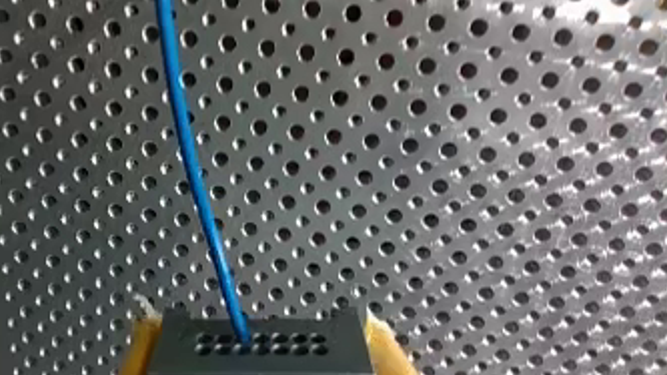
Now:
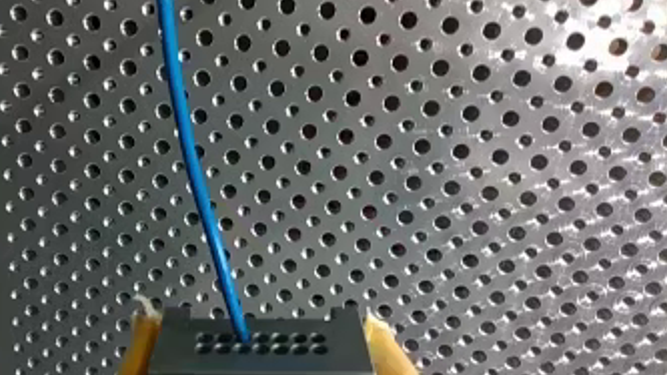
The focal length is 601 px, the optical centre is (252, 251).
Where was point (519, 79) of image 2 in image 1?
[518, 33]
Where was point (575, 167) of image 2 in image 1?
[575, 125]
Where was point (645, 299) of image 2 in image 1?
[646, 261]
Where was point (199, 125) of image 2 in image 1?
[188, 89]
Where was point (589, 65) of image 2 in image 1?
[591, 16]
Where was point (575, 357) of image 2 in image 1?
[575, 322]
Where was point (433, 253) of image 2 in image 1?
[430, 218]
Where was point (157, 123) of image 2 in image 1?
[144, 88]
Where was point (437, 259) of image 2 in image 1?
[434, 225]
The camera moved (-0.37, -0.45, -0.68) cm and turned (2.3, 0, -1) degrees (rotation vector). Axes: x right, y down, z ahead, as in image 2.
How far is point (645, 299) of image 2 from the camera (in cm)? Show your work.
Match in image 1: (646, 261)
Lens distortion: small
Corrected for the turn = (646, 261) rotated by (-2.3, 0, 1) degrees = (646, 292)
Parallax in y = 292 - 299 = -7 px, too small to triangulate
Depth by eye: about 33.8 cm
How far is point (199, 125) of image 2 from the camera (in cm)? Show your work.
Match in image 1: (188, 89)
Lens distortion: small
Corrected for the turn = (188, 89) rotated by (-2.3, 0, 1) degrees = (191, 114)
Parallax in y = 114 - 125 = -11 px
Pixels from centre = 114 - 251 = -137 px
Depth = (focal length * move down - pixels from centre * move ahead) / parallax = (601 * (-0.45) - (-137) * (-0.68)) / (-11) = (-270.45 - 93.16) / (-11) = -363.61 / (-11) = 33.1 cm
